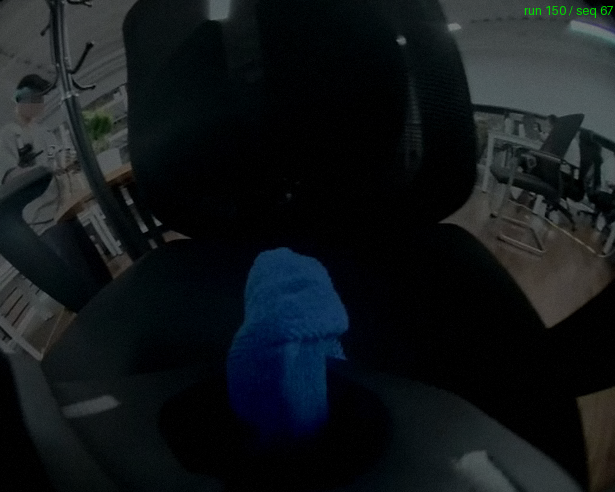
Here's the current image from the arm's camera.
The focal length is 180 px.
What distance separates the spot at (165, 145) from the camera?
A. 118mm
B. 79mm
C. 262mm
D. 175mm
D. 175mm
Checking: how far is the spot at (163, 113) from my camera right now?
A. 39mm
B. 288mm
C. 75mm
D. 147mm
D. 147mm
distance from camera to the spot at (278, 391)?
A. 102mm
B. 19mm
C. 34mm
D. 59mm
D. 59mm
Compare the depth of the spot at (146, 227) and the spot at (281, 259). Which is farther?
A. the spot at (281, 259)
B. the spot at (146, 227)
B. the spot at (146, 227)
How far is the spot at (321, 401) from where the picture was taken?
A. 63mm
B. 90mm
A. 63mm
